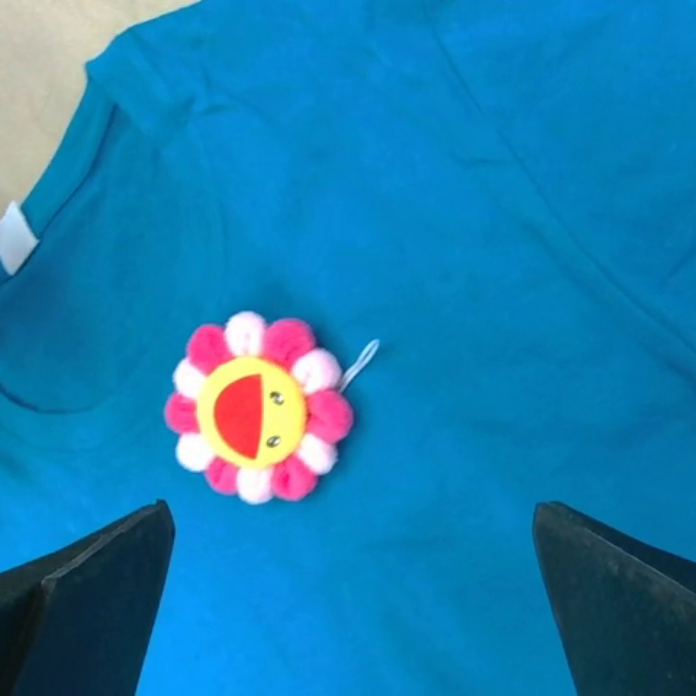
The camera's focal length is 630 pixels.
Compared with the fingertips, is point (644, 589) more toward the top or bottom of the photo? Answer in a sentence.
Point (644, 589) is nearer the bottom of the photo than the fingertips.
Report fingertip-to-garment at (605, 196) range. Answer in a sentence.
The Euclidean distance from the gripper fingertips to the garment is 0.12 m.
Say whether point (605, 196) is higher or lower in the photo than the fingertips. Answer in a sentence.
Point (605, 196) is higher in the photo.
